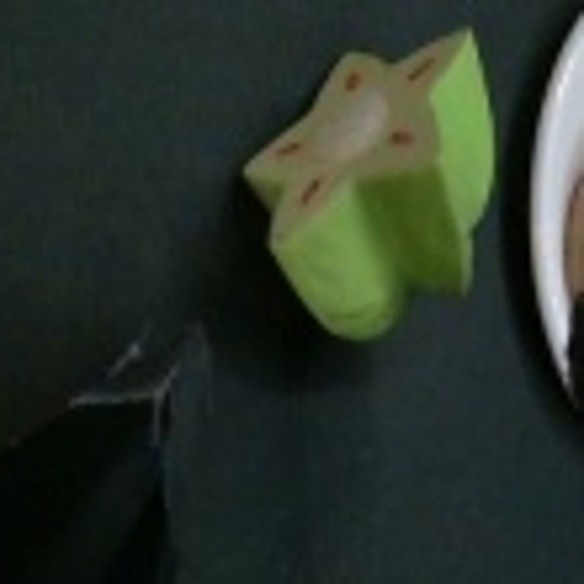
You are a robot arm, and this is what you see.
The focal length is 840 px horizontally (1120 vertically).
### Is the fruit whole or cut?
It's cut, with the flat inner face showing.

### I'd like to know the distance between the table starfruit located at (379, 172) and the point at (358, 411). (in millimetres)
52 millimetres

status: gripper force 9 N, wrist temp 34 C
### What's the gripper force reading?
The gripper force is 9 N.

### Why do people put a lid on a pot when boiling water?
It traps the heat so the water boils faster.

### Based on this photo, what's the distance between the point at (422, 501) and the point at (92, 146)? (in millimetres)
88 millimetres

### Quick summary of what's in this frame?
A green piece of starfruit, possibly a toy, sits on a dark surface with part of a white-rimmed round item at the right edge.

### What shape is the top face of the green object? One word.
Star

